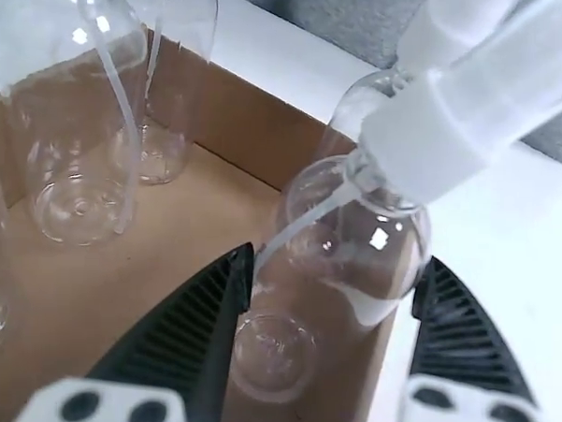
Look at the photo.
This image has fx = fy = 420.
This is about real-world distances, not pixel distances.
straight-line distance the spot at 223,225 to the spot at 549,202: 10.7 in
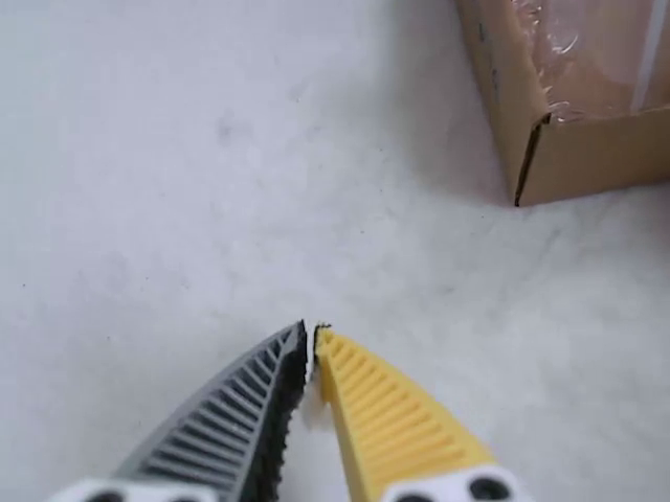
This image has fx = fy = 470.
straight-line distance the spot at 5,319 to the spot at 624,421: 9.4 in
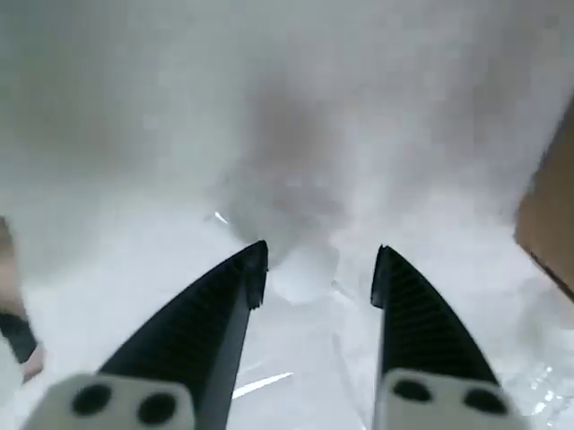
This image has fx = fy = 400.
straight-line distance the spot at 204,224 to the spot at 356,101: 2.8 in
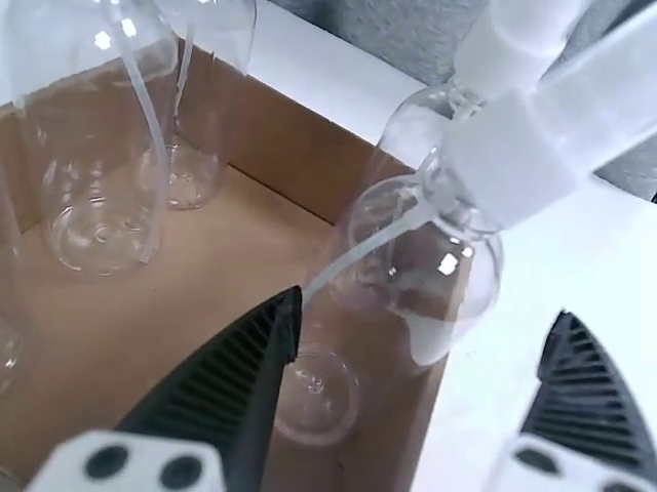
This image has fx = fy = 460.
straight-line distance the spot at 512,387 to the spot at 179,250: 6.5 in
